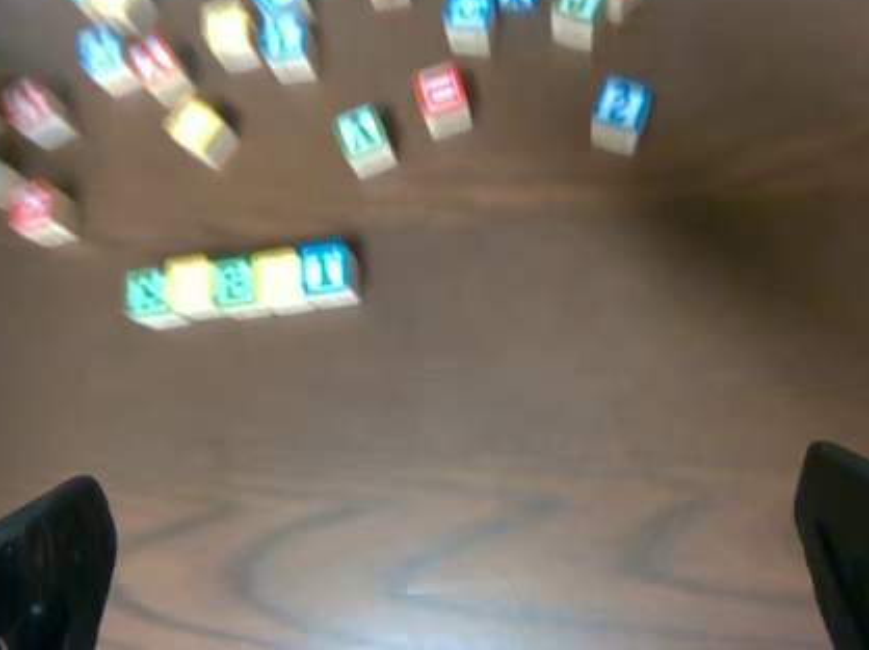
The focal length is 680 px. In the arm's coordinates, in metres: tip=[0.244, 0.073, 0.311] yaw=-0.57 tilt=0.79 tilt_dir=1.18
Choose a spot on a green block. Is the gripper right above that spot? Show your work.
Green block: pixel (360, 129)
Spot straight below the gripper: (532, 520)
Gap right in the picture ~ -0.103 m
Gap up in the picture ~ 0.245 m
Picture right, in the arm's axes = (cos(yaw), sin(yaw)) = (cos(-0.57), sin(-0.57)) = (0.842, -0.540)
Picture up, in the arm's axes = (-sin(yaw), cos(yaw)) = (0.540, 0.842)
Move = gap right * picture right + gap up * picture up = -0.103 * (0.842, -0.540) + 0.245 * (0.540, 0.842) = (0.046, 0.262) m
Target = tip + move = (0.244, 0.073) + (0.046, 0.262) = (0.290, 0.335) m
Length of the move = sqrt(0.046**2 + 0.262**2) = 0.266 m
Lined up (within 0.02 m)? 0.266 >= 0.02, so no
